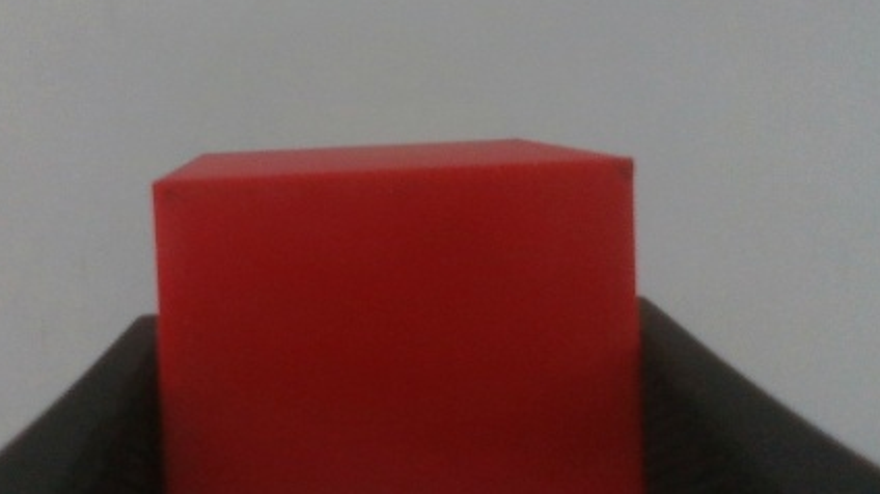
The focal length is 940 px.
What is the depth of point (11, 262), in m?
0.239
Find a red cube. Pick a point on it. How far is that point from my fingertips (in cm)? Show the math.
Where the fingertips would meet: pixel (413, 371), depth ~ 11.9 cm
Red cube: pixel (399, 279), depth ~ 10.2 cm
Ahead = object depth - fingertip depth = 10.2 - 11.9 = -1.7 cm
Right of the fingertips ~ -0.2 cm
Down from the fingertips ~ -1.4 cm
Straight-line distance = sqrt(ahead**2 + right**2 + down**2) = sqrt((-1.7)**2 + (-0.2)**2 + (-1.4)**2) = 2.2 cm
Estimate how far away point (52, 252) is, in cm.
23.9
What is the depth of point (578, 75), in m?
0.242
